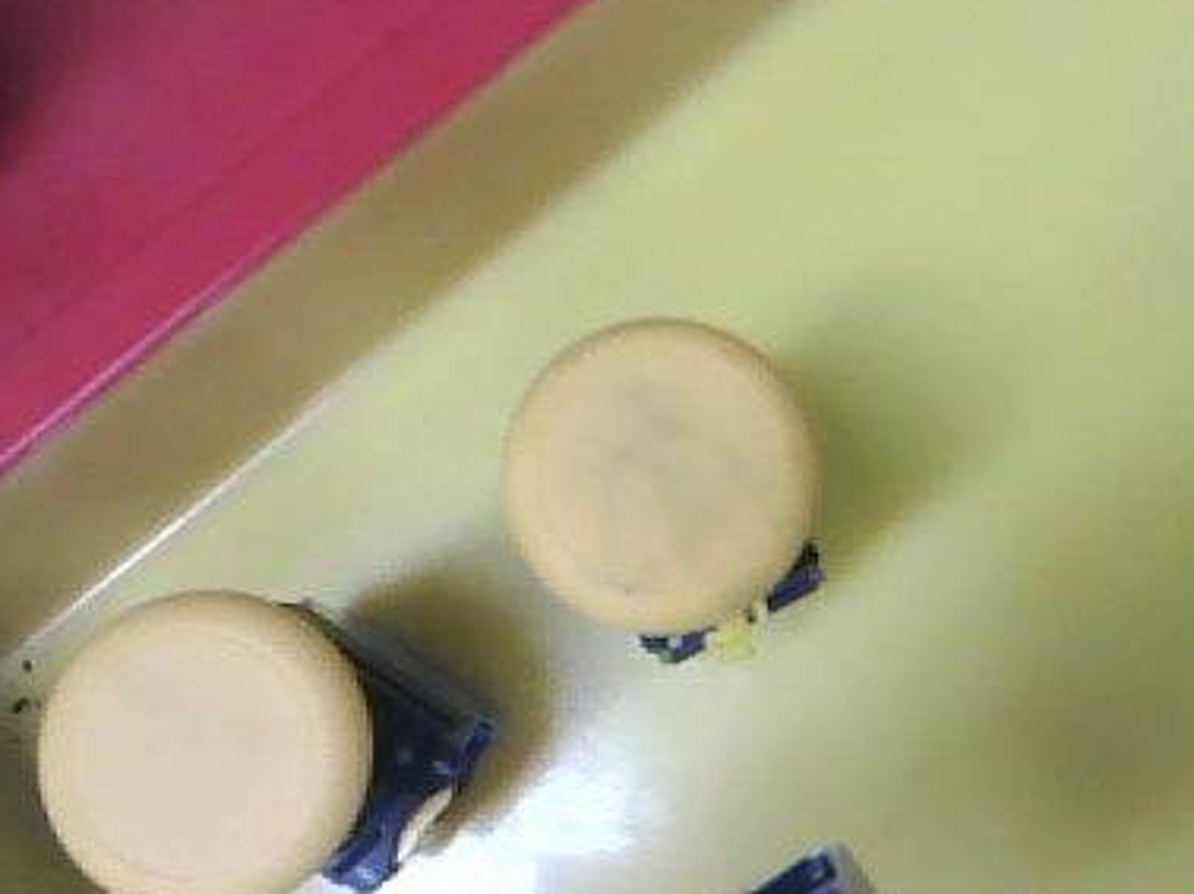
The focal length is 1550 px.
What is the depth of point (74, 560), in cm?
25.8
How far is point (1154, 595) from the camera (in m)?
0.26
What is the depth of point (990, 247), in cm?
26.8
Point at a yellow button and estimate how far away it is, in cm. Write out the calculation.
Position in the image: (203, 737)
Edge pixels: (45, 807), (365, 701)
Size in the image = √((365 − 45)² + (807 − 701)²) = 337 px
Real size ≈ 3.9 cm
Depth = focal length × real size / size in the image = 1550 × 3.9 / 337 = 17.9 cm
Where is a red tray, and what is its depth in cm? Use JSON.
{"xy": [168, 77], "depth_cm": 27.5}
